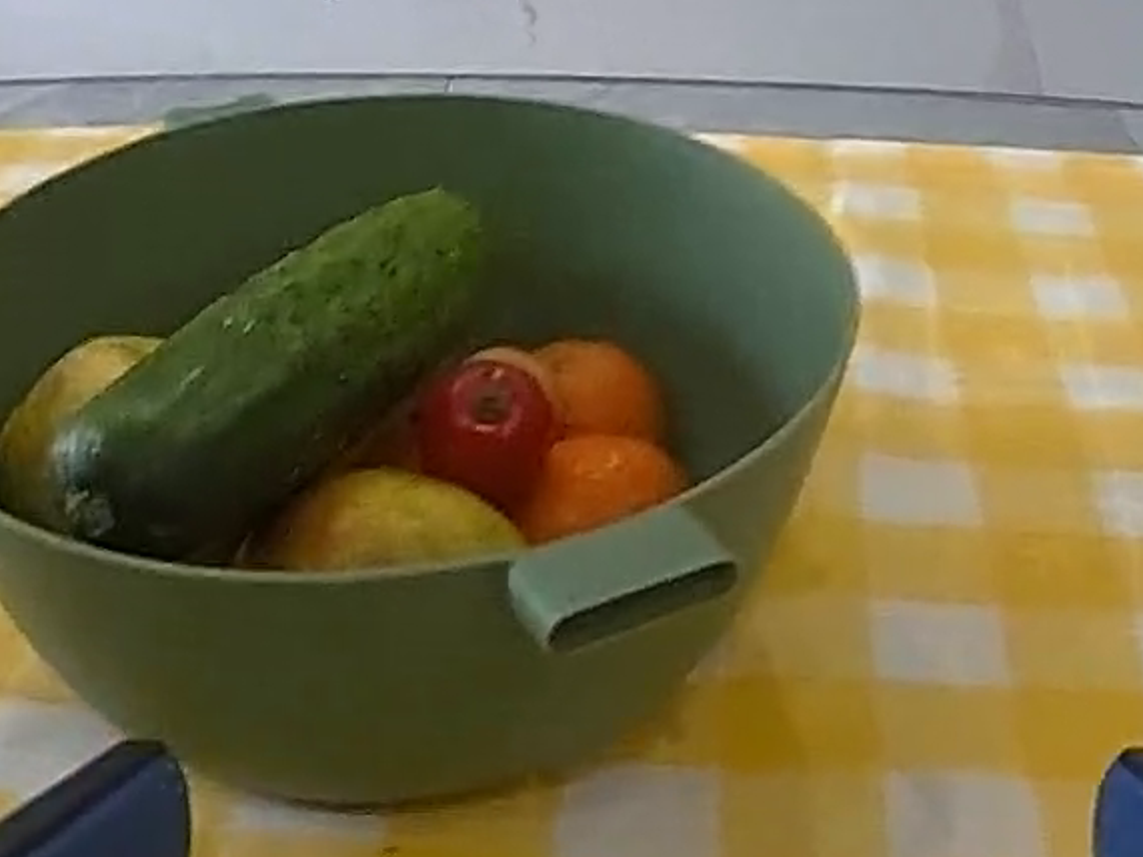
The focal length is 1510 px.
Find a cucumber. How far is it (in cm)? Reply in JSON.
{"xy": [263, 387], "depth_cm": 25.8}
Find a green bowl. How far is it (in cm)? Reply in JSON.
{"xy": [441, 677], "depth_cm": 23.5}
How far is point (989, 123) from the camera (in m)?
1.65
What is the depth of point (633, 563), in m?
0.22
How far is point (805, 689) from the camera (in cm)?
31.1
